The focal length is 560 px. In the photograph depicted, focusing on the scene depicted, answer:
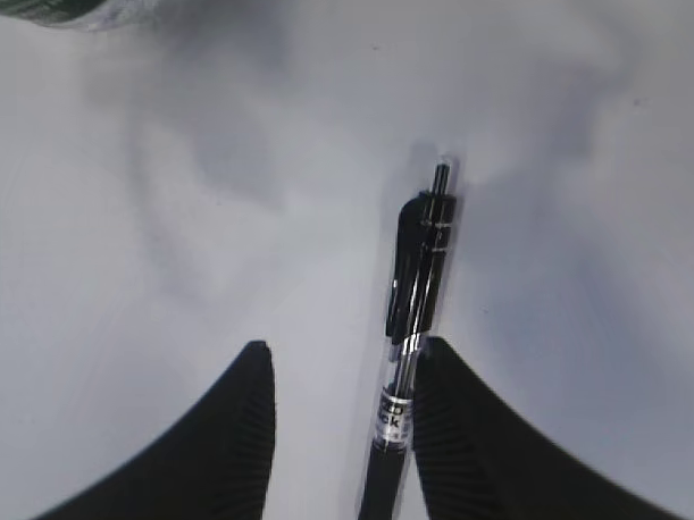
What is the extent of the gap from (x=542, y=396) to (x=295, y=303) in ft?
0.285

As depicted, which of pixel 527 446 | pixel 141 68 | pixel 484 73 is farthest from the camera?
pixel 141 68

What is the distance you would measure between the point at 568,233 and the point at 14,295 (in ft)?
0.681

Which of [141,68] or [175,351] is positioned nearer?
[141,68]

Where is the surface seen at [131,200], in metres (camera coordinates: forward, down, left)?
(0.201, -0.022, 0.078)

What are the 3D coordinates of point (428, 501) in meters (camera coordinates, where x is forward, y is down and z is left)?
(0.108, 0.046, -0.015)

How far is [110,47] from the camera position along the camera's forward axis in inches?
7.46

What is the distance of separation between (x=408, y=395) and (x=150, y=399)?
103 mm

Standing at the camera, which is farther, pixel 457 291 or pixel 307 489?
pixel 307 489

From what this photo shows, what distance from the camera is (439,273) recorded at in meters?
0.176

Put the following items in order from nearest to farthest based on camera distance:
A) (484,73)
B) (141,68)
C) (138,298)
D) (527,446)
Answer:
(527,446) < (484,73) < (141,68) < (138,298)

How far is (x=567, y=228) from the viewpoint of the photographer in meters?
0.169

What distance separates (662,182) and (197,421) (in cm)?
14.4

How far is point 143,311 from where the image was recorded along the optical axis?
0.691 ft

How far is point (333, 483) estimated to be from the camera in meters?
0.210

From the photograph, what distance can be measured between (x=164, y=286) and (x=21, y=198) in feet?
0.215

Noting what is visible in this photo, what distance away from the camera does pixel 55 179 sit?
0.207 meters

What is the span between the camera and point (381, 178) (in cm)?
17.9

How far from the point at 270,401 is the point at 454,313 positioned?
0.088 metres

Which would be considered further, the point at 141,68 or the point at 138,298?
the point at 138,298

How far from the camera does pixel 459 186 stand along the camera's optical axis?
17.4 centimetres

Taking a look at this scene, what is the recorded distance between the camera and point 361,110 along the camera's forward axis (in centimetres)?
17.6

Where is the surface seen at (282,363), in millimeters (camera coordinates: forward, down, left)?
(203, 37, 23)
